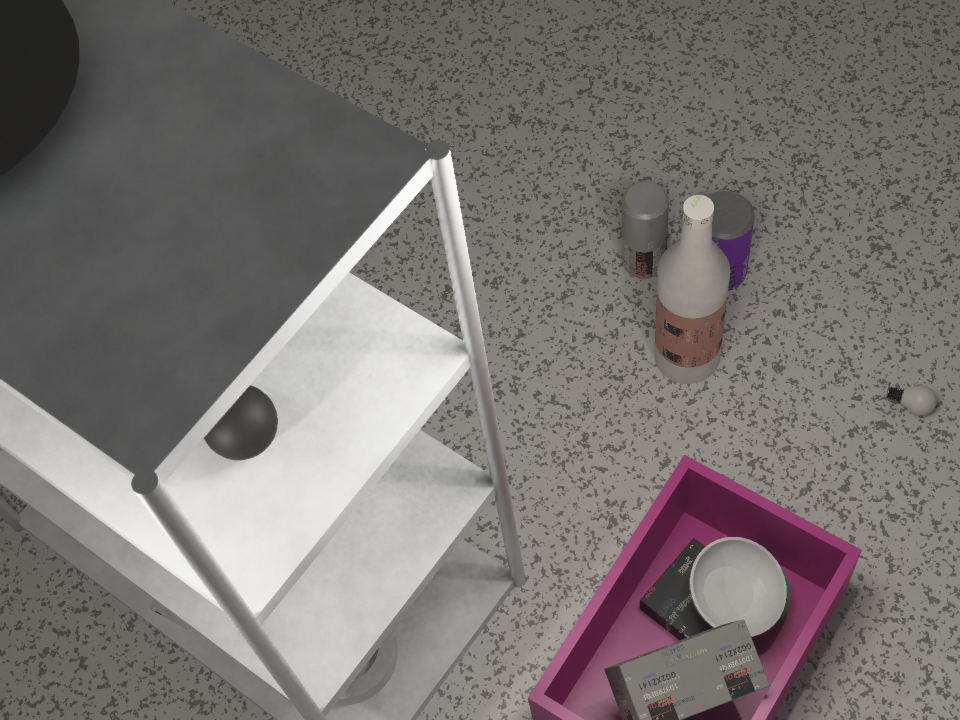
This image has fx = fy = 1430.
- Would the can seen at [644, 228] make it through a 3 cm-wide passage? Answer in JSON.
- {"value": false}
